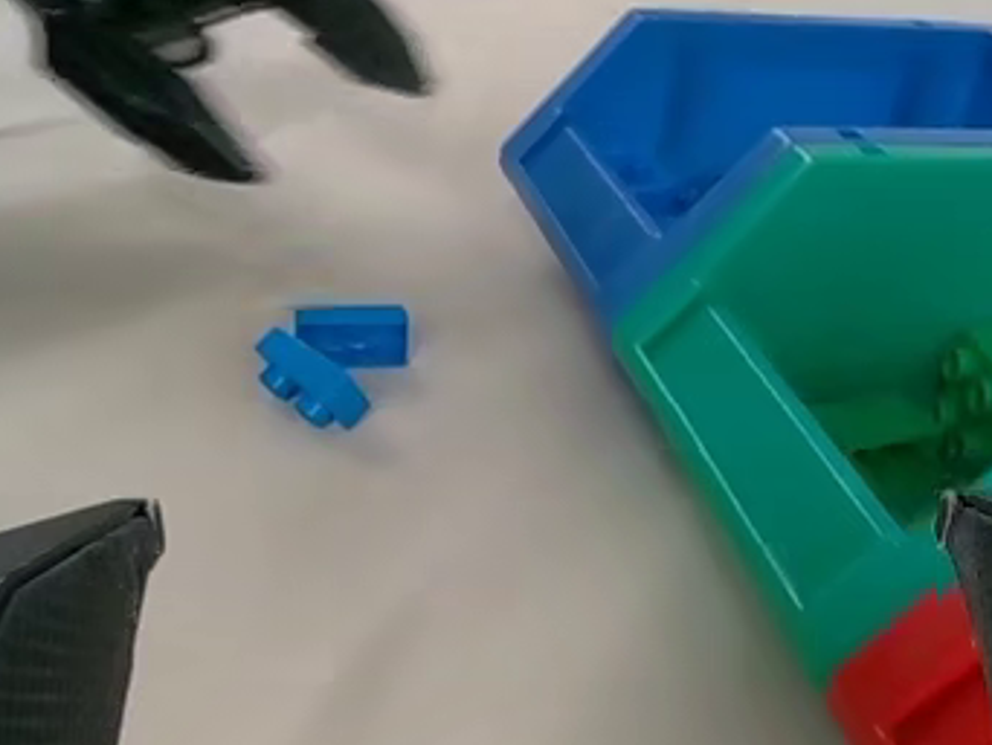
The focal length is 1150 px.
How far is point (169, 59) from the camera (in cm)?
35.7
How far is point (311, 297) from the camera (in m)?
0.346
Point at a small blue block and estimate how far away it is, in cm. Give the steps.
Location: (361, 334)
Endpoints: (297, 336), (407, 336)
Size in the image = 407 - 297 = 110 px
Physical size ~ 3.0 cm
Depth = focal length * physical size / size in the image = 1150 * 3.0 / 110 = 31.4 cm
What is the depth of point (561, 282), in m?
0.369
